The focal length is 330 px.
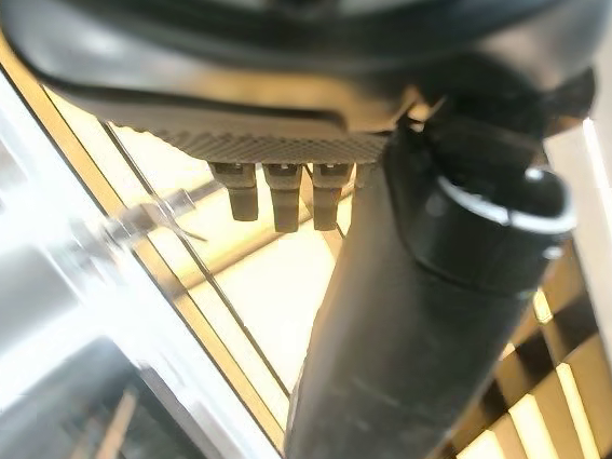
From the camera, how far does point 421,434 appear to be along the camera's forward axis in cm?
7.1

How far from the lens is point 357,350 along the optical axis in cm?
6.9

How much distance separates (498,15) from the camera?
45 millimetres

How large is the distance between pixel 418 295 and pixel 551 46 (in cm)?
4.3

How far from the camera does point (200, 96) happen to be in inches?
2.30

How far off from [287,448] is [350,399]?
0.113 feet

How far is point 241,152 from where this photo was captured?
8.2 cm

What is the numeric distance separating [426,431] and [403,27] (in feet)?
0.260

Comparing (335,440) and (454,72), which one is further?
(335,440)

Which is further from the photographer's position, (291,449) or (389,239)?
(291,449)

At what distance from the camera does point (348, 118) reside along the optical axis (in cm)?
6.0

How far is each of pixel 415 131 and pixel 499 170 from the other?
16 mm

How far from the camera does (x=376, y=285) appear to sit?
6.3cm

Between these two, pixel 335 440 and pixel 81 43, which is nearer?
pixel 81 43

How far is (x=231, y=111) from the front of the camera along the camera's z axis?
0.202ft

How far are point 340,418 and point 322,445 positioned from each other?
1.2cm

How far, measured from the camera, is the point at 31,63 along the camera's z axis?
0.186ft

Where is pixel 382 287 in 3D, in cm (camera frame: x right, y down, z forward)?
(1.5, 1.1, 6.2)

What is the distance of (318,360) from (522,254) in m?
0.051

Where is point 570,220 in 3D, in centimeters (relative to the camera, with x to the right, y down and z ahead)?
(4.6, -0.2, 5.4)

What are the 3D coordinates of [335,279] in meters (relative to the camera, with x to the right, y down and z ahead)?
(0.007, 0.011, 0.074)
